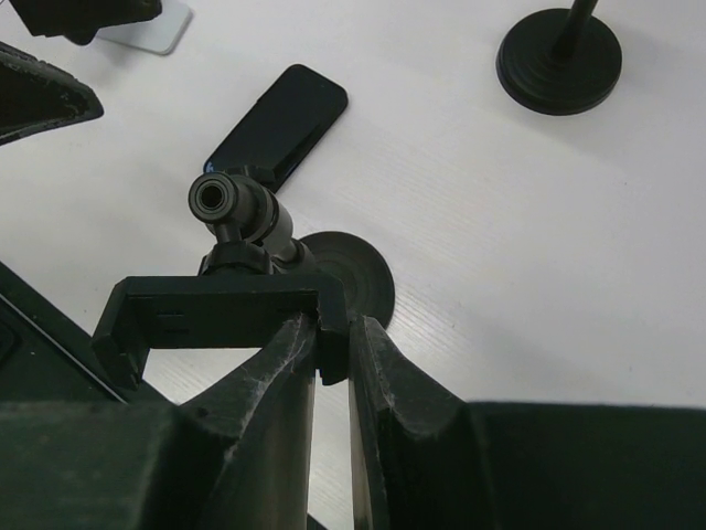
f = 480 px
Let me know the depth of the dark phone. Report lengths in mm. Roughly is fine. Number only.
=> 460
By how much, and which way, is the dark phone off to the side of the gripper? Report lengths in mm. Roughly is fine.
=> left by 43
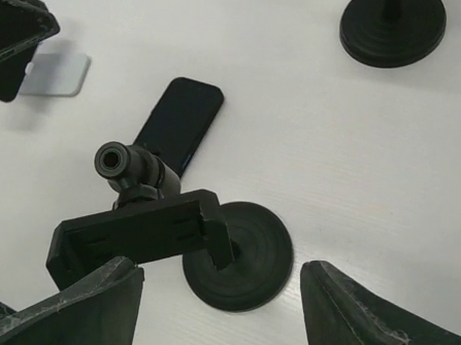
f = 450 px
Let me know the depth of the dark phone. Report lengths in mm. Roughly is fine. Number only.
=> 524
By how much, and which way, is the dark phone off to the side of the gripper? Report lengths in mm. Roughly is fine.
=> left by 39
